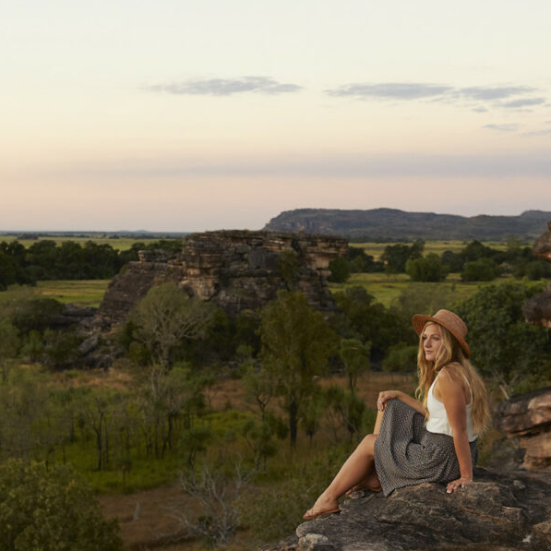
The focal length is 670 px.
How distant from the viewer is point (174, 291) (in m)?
64.1

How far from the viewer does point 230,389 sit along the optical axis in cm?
5713

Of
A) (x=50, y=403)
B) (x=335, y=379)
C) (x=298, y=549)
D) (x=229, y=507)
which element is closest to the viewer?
(x=298, y=549)

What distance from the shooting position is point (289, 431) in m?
41.5

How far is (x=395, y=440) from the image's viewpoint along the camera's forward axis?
25.7ft

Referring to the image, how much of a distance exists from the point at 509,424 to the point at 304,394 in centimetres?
1806

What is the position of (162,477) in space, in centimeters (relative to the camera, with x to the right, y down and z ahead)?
(-601, 1080, 3639)

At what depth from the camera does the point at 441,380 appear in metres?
7.48

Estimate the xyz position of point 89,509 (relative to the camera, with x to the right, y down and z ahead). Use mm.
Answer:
(-6035, 7609, 22276)

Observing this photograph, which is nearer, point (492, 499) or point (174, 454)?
point (492, 499)

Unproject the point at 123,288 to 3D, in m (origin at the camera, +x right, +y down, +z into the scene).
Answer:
(-16.85, 1.44, 75.40)

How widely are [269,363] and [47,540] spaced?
20.2 m

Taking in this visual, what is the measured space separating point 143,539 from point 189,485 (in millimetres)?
3844

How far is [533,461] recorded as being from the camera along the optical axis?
22.5 metres

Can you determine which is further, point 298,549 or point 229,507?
point 229,507

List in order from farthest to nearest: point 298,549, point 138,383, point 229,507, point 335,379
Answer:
point 335,379 > point 138,383 > point 229,507 > point 298,549

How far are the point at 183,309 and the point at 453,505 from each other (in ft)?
184

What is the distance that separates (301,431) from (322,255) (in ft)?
111

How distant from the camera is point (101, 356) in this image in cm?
6645

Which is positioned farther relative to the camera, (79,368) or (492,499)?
(79,368)

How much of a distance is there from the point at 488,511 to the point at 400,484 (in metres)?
1.03

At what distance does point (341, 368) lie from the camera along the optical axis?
61215mm

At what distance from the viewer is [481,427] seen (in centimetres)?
780
